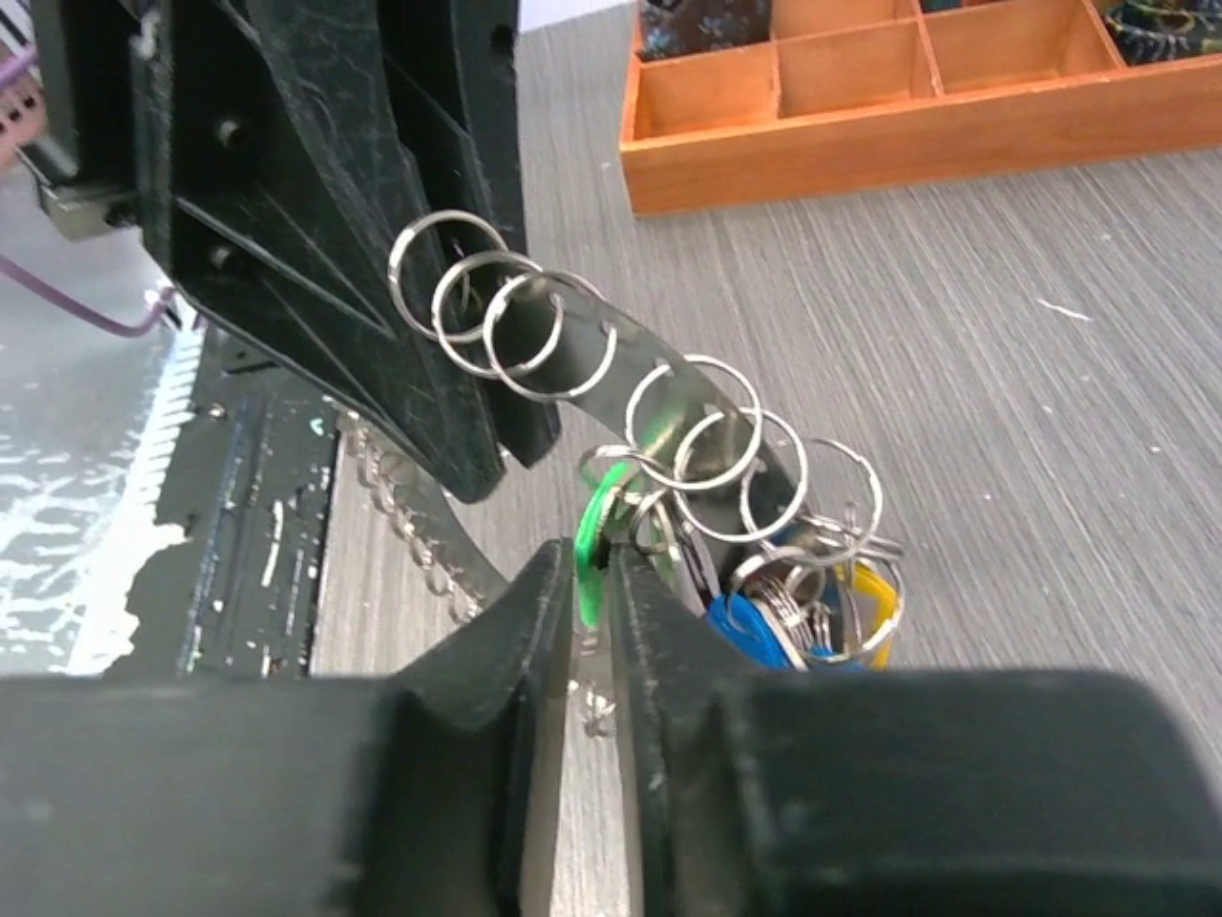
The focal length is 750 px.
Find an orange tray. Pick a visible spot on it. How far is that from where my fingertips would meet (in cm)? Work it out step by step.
Where the fingertips would meet: pixel (589, 557), depth ≈ 14.9 cm
Orange tray: pixel (900, 117), depth ≈ 39.1 cm
Forward = object depth - fingertip depth = 39.1 - 14.9 = 24.2 cm
Right of the fingertips ≈ 15.9 cm
Down from the fingertips ≈ -20.1 cm
Straight-line distance = sqrt(forward^2 + right^2 + down^2) = sqrt(24.2^2 + 15.9^2 + (-20.1)^2) = 35.2 cm
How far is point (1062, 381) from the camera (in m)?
0.334
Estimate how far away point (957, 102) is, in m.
0.382
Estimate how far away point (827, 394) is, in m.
0.358
